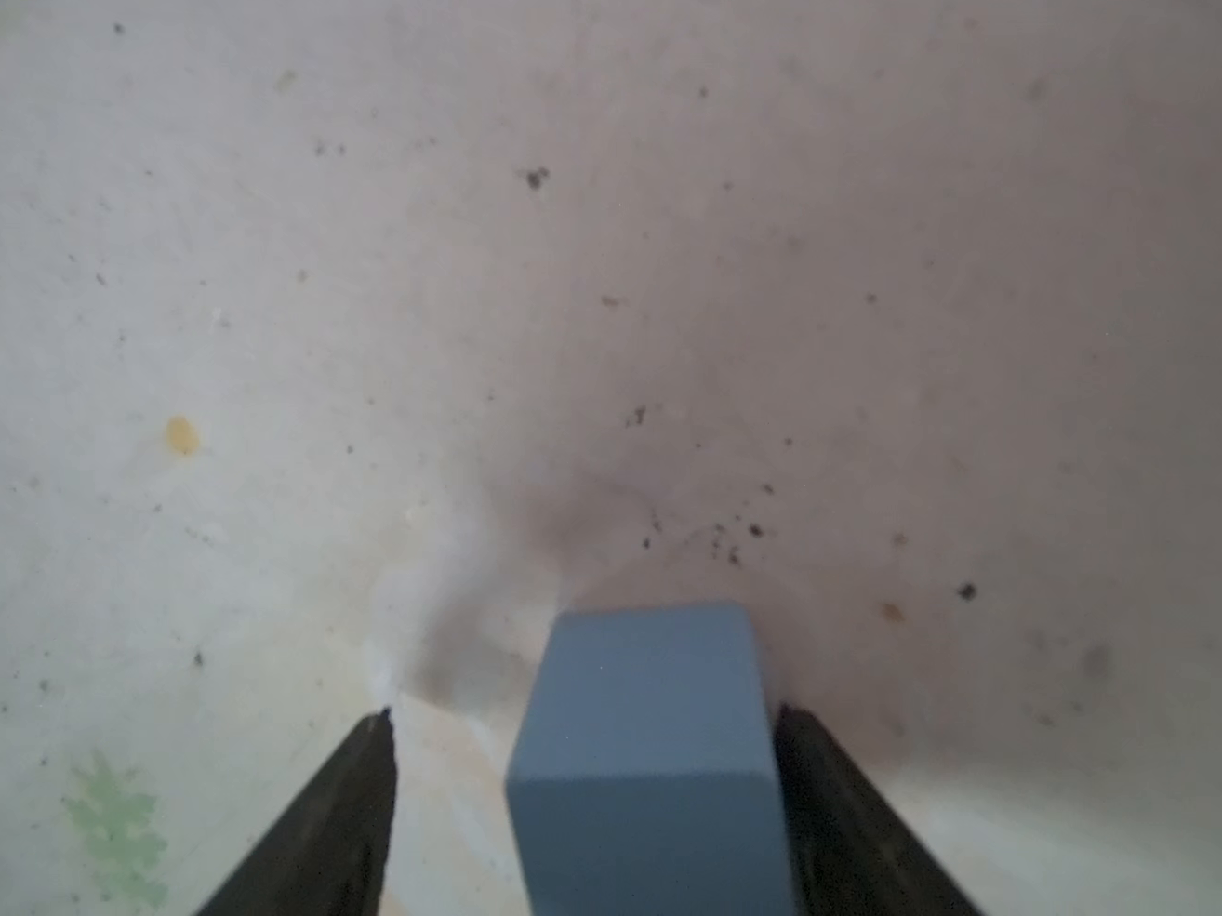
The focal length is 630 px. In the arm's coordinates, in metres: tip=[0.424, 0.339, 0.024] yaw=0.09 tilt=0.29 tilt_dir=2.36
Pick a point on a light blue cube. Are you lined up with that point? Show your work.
Light blue cube: at (650, 728)
Spot straight below the gripper: (577, 747)
Offset right in the image ≈ 0.012 m
Offset up in the image ≈ 0.018 m
Image right, in the arm's axes = (cos(yaw), sin(yaw)) = (cos(0.09), sin(0.09)) = (0.996, 0.090)
Image up, in the arm's axes = (-sin(yaw), cos(yaw)) = (-0.090, 0.996)
Move = offset right × image right + offset up × image up = 0.012 × (0.996, 0.090) + 0.018 × (-0.090, 0.996) = (0.010, 0.019) m
New position = tip + move = (0.424, 0.339) + (0.010, 0.019) = (0.434, 0.358) m
Distance to move = √(0.010² + 0.019²) = 0.021 m
Lined up (within 0.02 m)? 0.021 ≥ 0.02, so no
